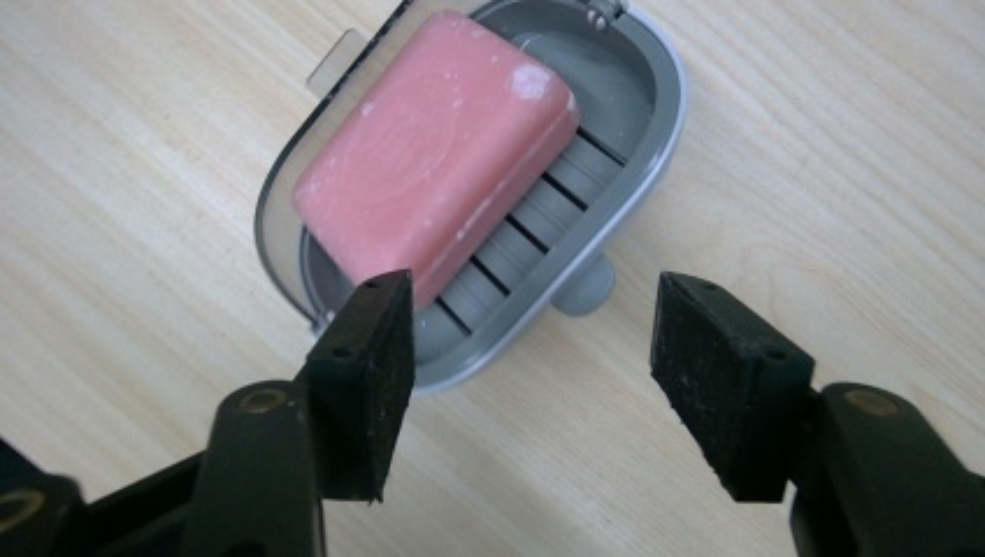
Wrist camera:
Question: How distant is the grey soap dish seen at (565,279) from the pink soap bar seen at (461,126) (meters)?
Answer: About 0.057 meters

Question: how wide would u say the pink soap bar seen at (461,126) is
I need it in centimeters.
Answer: About 6.0 centimeters

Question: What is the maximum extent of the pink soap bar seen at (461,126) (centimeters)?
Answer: About 8.8 centimeters

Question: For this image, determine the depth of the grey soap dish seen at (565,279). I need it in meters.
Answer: About 0.155 meters

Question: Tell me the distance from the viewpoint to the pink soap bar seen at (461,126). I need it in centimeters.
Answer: About 15.5 centimeters

